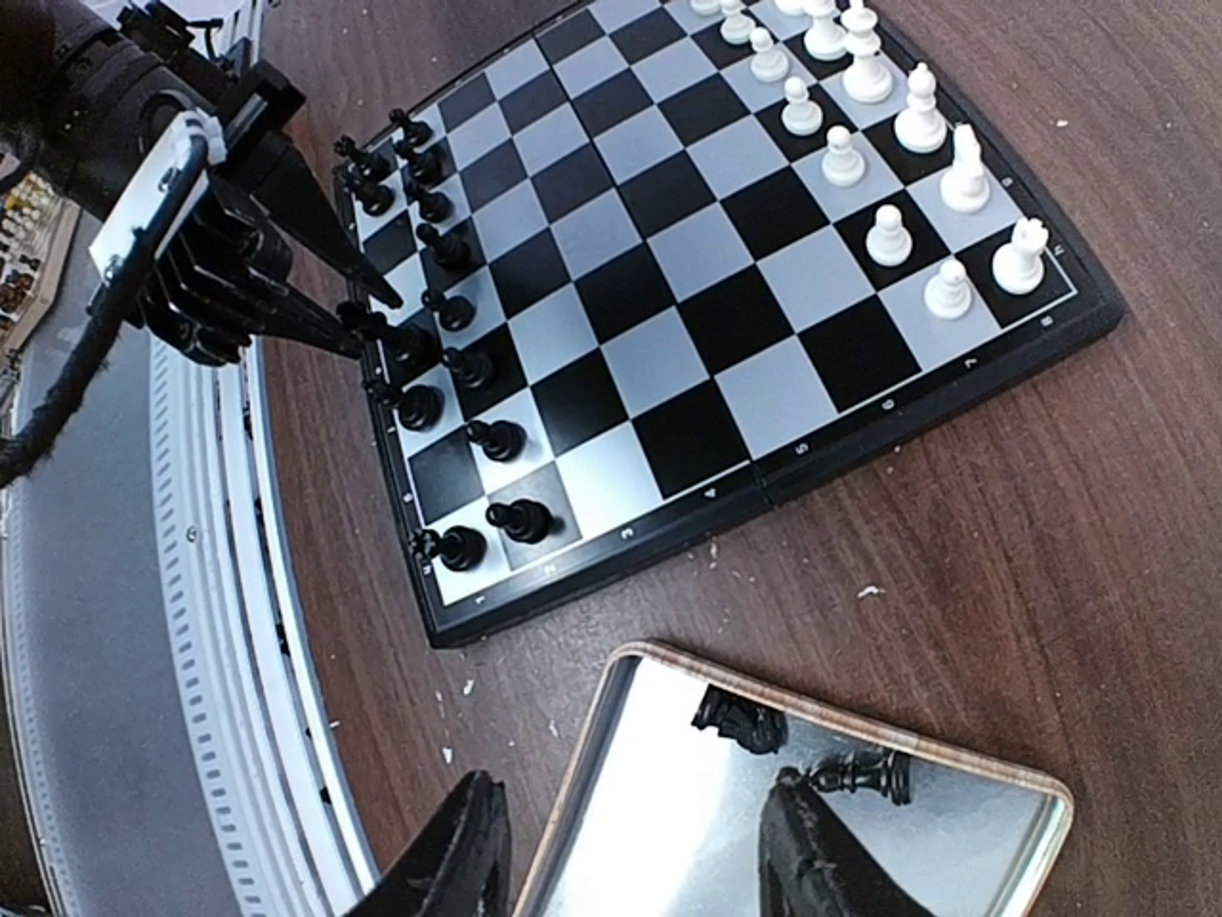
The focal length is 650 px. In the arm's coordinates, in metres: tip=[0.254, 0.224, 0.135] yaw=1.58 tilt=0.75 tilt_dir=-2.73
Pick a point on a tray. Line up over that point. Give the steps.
Tray: pixel (650, 805)
Spot straight below the gripper: (751, 709)
Gap right in the image ≈ -0.039 m
Gap up in the image ≈ -0.038 m
Image right, in the arm's axes = (cos(yaw), sin(yaw)) = (cos(1.58), sin(1.58)) = (-0.009, 1.000)
Image up, in the arm's axes = (-sin(yaw), cos(yaw)) = (-1.000, -0.009)
Move = gap right · image right + gap up · image up = -0.039 · (-0.009, 1.000) + (-0.038) · (-1.000, -0.009) = (0.038, -0.039) m
New position = tip + move = (0.254, 0.224) + (0.038, -0.039) = (0.292, 0.185) m
Distance to move = √(0.038² + (-0.039)²) = 0.054 m
Lined up already (within 0.02 m)? 0.054 ≥ 0.02, so no
